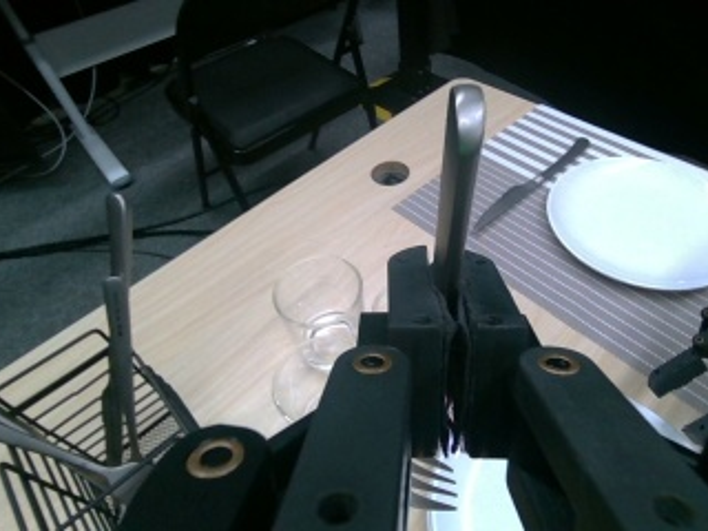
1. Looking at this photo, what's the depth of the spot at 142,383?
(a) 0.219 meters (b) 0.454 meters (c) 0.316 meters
b
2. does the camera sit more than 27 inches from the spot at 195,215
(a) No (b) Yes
b
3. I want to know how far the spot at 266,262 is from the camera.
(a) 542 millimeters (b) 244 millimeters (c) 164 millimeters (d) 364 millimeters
a
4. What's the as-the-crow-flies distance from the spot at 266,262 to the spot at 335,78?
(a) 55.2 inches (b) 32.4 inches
b
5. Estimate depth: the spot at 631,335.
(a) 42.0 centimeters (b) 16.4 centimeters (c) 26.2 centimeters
a
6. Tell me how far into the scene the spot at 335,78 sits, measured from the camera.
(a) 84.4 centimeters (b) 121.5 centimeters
b
